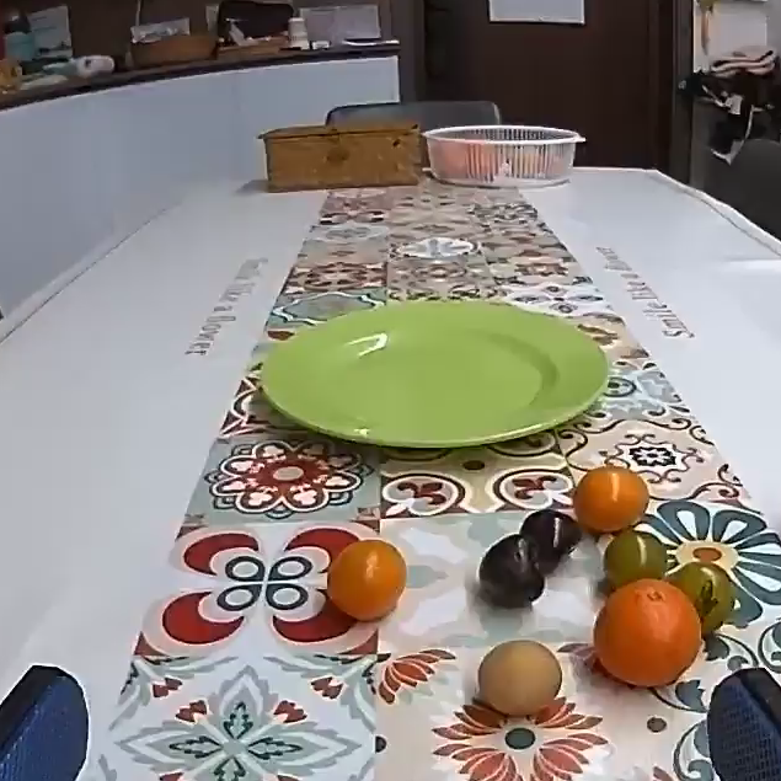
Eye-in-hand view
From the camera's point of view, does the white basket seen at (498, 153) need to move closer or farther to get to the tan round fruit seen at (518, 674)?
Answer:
closer
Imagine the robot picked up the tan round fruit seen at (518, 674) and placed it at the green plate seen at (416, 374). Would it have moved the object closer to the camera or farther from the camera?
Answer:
farther
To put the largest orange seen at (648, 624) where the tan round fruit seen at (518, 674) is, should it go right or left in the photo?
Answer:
left
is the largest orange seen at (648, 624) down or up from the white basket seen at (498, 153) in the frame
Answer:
down
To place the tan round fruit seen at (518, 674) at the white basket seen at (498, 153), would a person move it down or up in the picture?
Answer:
up
